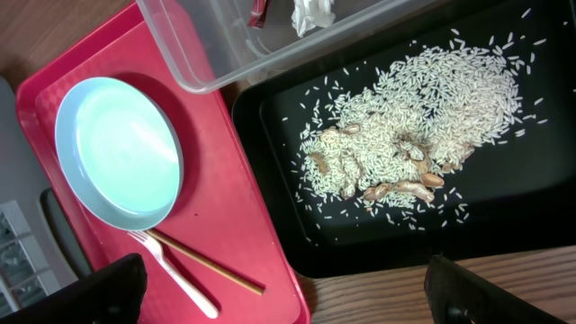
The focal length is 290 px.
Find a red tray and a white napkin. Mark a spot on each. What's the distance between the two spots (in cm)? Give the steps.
Red tray: at (219, 221), depth ~ 34.1 cm
White napkin: at (312, 14), depth ~ 22.6 cm
Gap in the image plane ~ 20.9 cm
Depth gap = 34.1 - 22.6 = 11.5 cm
Distance = sqrt(gap in the image plane**2 + depth gap**2) = sqrt(20.9**2 + 11.5**2) = 23.9 cm
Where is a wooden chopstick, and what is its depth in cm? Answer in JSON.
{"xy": [256, 289], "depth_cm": 34.5}
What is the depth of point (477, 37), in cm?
22.0
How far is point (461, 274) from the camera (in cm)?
7.7
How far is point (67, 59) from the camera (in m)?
0.336
